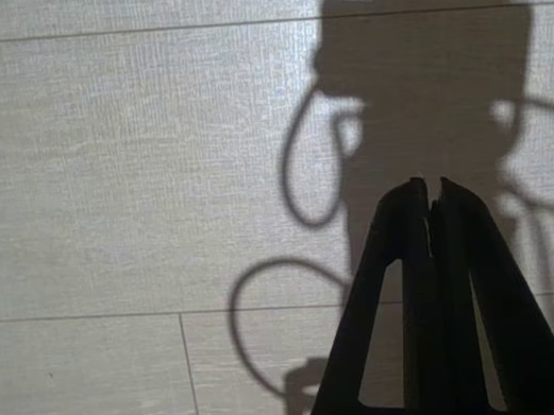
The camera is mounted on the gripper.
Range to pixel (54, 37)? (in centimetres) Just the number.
46.3

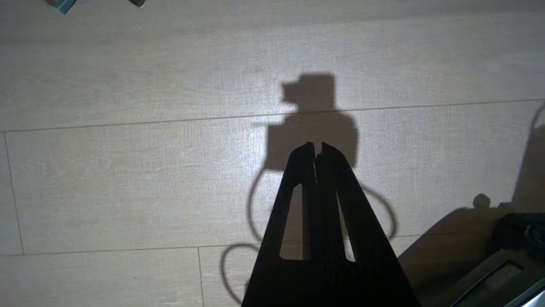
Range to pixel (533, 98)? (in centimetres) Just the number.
50.8

